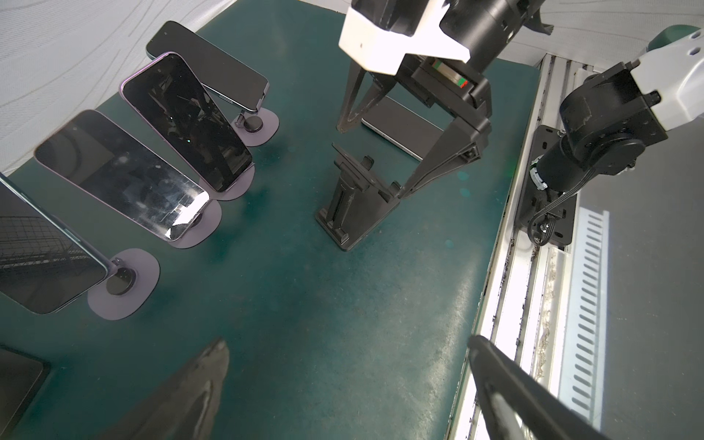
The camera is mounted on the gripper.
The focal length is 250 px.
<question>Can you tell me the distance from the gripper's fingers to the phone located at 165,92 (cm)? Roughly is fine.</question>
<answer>From the fingertips, the distance to the phone located at 165,92 comes to 30 centimetres.</answer>
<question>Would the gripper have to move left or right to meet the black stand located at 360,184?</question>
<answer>To center on the black stand located at 360,184, the arm must translate right.</answer>
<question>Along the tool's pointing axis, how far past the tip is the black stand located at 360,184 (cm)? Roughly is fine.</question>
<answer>Along the gripper's pointing direction, the black stand located at 360,184 lies ahead of the fingertips by 19 centimetres.</answer>
